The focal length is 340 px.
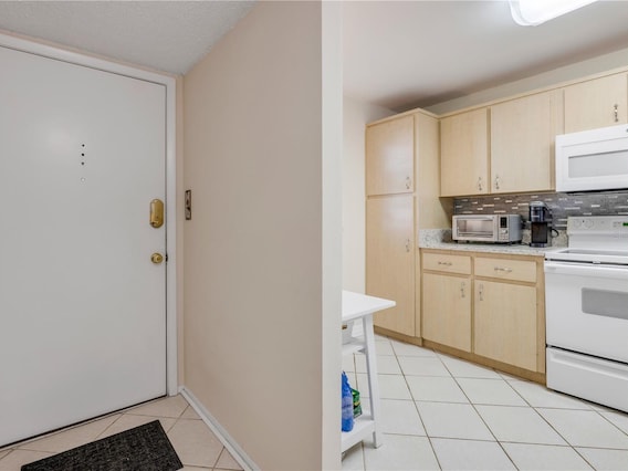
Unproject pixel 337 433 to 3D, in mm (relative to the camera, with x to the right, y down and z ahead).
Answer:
(87, 749, 1275)

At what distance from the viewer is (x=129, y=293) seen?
6.69 feet

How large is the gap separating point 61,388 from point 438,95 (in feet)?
12.5

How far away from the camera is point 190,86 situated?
215 centimetres

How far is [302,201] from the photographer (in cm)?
128

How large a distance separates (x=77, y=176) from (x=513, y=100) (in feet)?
10.5

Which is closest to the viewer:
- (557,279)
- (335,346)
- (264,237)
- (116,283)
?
(335,346)

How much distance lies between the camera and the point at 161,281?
85.3 inches

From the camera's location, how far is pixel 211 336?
75.8 inches

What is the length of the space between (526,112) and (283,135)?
235cm

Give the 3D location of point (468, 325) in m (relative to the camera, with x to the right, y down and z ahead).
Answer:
(1.27, 0.74, 2.84)

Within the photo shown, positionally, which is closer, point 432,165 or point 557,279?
point 557,279

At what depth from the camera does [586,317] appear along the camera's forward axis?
2.22m

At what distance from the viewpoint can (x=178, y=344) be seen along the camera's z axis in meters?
2.26

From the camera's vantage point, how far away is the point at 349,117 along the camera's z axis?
3.39m

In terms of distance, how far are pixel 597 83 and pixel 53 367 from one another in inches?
153

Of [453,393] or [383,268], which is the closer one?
[453,393]

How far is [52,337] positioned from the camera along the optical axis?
1796mm

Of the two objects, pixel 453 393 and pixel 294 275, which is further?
pixel 453 393

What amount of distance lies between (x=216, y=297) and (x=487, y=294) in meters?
2.11

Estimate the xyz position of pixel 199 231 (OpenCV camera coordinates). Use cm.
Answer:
(-71, -2, 204)

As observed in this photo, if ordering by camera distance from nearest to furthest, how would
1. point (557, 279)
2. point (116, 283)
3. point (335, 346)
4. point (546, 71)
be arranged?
point (335, 346) < point (116, 283) < point (557, 279) < point (546, 71)

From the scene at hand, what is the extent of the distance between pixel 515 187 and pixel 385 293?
4.86 ft
